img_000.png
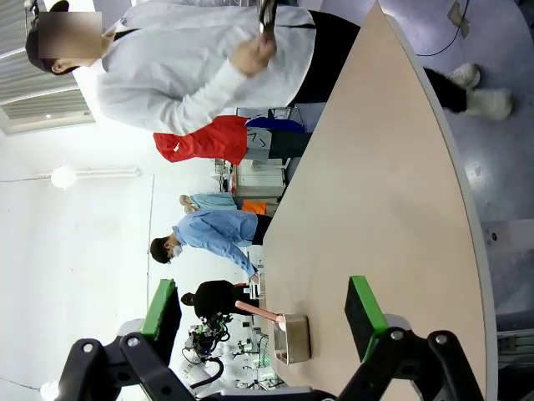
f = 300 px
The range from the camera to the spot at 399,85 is 29.8 cm.
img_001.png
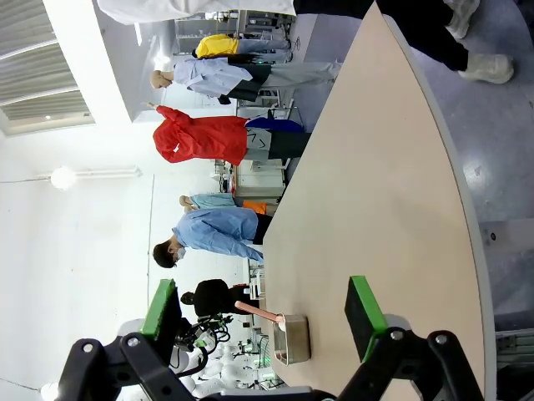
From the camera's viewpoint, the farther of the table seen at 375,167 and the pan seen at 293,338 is the pan.
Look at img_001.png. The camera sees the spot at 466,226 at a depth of 20.8 cm.
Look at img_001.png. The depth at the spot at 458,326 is 20.7 cm.
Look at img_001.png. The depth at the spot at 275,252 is 105.0 cm.
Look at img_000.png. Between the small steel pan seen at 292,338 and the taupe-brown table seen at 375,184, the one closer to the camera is the taupe-brown table.
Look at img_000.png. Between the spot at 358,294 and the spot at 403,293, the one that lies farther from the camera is the spot at 403,293.
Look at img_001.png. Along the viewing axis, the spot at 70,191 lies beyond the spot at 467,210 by 436.3 cm.
